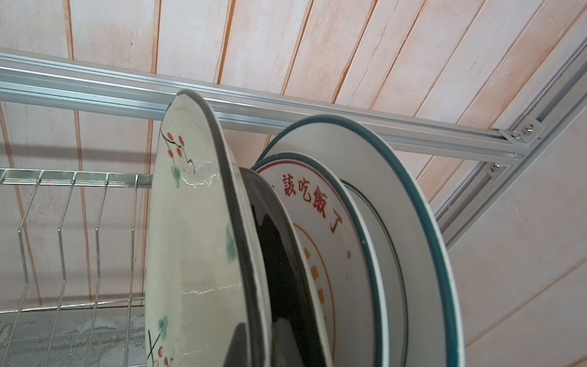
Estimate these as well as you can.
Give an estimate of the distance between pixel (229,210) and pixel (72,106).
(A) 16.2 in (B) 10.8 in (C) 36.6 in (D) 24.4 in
(B) 10.8 in
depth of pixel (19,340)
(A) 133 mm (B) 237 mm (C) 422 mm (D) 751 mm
(C) 422 mm
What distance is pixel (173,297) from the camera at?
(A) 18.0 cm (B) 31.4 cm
(A) 18.0 cm
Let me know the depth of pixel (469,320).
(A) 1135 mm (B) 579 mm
(B) 579 mm
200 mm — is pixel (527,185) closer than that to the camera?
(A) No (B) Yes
(A) No
